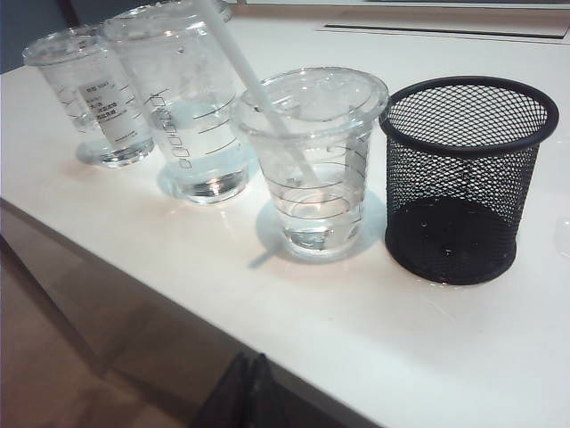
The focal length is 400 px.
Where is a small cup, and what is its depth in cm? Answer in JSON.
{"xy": [327, 106], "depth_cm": 23.7}
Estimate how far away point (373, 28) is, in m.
0.68
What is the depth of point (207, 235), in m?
0.32
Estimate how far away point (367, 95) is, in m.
0.23
